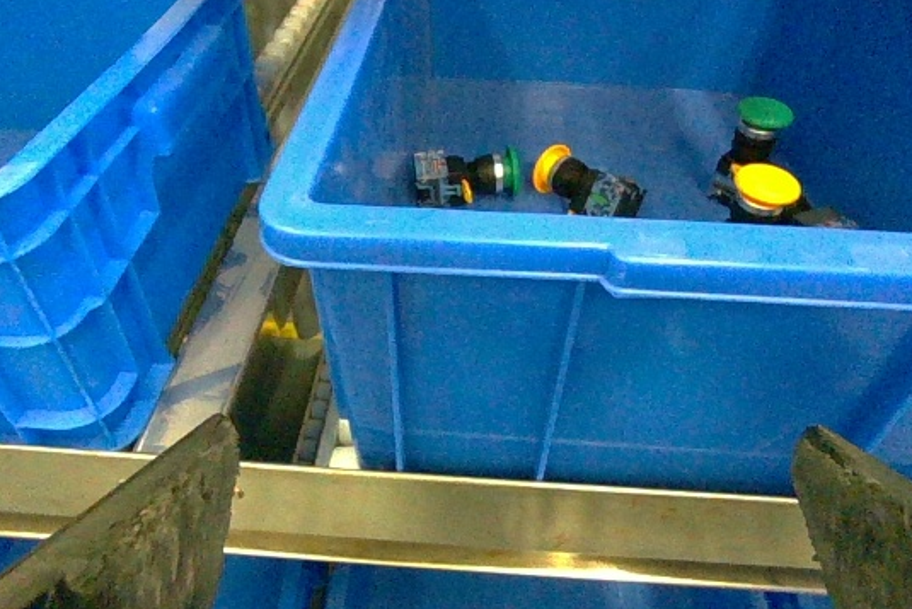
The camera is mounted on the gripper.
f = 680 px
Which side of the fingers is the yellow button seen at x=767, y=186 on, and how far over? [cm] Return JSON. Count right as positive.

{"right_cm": 19.9}

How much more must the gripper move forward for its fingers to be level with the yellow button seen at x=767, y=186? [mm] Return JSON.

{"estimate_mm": 332}

